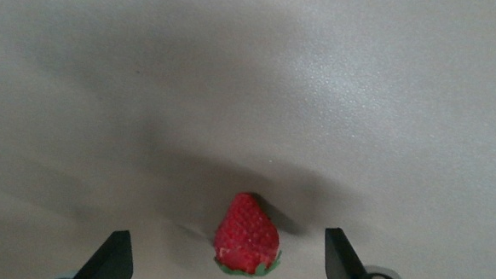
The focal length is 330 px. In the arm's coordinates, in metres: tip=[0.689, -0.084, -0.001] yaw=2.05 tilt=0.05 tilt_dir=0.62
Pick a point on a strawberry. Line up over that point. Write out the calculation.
Strawberry: at (245, 235)
Spot straight below the gripper: (229, 237)
Gap right in the picture ~ 0.008 m
Gap up in the picture ~ 0.009 m
Picture right, in the arm's axes = (cos(yaw), sin(yaw)) = (cos(2.05), sin(2.05)) = (-0.461, 0.887)
Picture up, in the arm's axes = (-sin(yaw), cos(yaw)) = (-0.887, -0.461)
Move = gap right * picture right + gap up * picture up = 0.008 * (-0.461, 0.887) + 0.009 * (-0.887, -0.461) = (-0.012, 0.003) m
New position = tip + move = (0.689, -0.084) + (-0.012, 0.003) = (0.677, -0.081) m
Length of the move = sqrt((-0.012)**2 + 0.003**2) = 0.012 m
Already lined up (within 0.02 m)? 0.012 < 0.02, so yes
